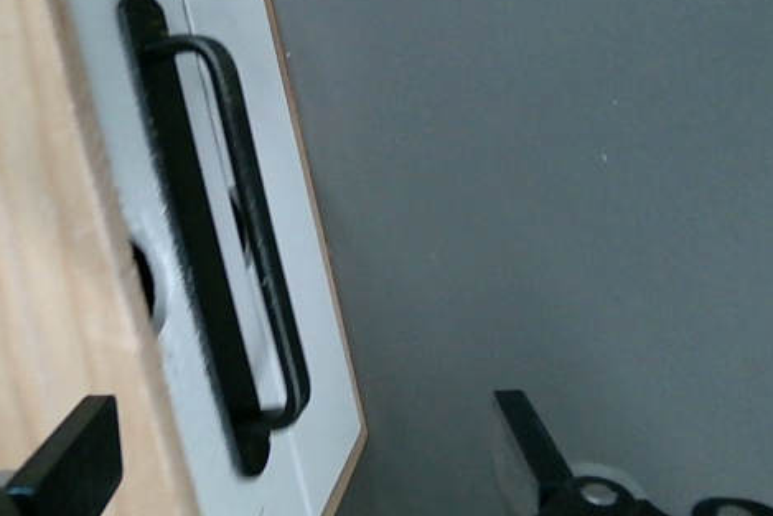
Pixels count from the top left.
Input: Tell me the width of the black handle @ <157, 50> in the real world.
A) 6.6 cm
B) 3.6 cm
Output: B
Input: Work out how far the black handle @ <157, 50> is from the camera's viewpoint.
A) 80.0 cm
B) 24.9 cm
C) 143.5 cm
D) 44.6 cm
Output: B
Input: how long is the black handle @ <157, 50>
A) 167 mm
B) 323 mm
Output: A
